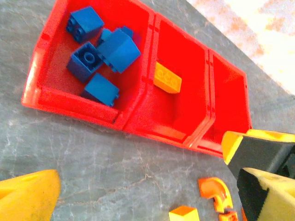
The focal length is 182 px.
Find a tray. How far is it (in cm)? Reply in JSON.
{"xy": [74, 108], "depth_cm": 21.2}
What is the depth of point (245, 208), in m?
0.088
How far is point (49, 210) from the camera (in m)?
0.086
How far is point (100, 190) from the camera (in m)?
0.239
